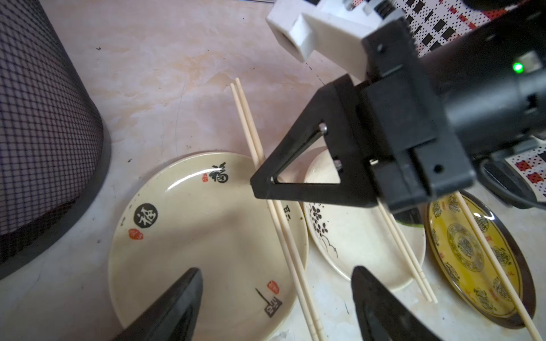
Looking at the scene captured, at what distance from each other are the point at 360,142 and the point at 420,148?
2.9cm

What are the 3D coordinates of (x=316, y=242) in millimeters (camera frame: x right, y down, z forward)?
(38, 64, 177)

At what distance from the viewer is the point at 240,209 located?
18.3 cm

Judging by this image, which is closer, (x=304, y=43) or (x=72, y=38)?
(x=304, y=43)

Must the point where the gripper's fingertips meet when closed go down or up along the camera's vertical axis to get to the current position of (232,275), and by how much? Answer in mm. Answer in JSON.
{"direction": "down", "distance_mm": 32}

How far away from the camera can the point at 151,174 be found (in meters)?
0.178

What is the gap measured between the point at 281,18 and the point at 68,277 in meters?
0.219

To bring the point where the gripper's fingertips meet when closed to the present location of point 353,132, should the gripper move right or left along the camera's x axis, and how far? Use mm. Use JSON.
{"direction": "right", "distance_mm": 41}

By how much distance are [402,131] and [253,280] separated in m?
0.148

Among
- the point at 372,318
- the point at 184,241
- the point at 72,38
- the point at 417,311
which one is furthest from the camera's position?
the point at 72,38

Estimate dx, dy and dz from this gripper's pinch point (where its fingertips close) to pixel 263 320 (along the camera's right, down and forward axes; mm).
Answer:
(-9, 56, 48)

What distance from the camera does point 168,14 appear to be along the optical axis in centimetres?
28.9

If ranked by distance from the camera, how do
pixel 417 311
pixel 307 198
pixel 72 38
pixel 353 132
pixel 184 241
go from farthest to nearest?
pixel 72 38 → pixel 417 311 → pixel 184 241 → pixel 307 198 → pixel 353 132

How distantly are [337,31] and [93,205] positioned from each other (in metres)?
0.215

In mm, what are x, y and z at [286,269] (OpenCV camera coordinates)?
(9, 83, 168)

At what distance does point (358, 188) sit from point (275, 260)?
0.105 meters

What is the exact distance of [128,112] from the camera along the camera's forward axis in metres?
0.198

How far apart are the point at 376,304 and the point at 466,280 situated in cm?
25.2

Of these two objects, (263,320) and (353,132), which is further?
(263,320)

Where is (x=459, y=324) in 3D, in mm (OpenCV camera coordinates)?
(191, 153, 200)

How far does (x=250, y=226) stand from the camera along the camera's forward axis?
0.587 feet

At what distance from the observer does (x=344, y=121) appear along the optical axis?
4.08 inches

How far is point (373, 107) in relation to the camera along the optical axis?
82mm

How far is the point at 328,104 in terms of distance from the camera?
0.351 ft

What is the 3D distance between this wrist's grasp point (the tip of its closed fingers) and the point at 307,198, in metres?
0.048

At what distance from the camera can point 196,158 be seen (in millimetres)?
181
